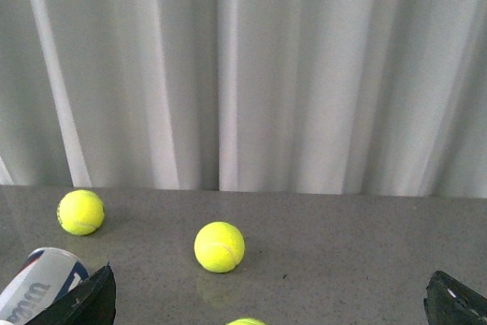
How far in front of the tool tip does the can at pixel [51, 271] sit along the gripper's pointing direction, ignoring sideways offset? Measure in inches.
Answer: 9.3
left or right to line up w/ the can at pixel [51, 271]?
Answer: left
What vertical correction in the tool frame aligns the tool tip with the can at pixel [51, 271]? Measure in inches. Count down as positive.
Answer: 8.2
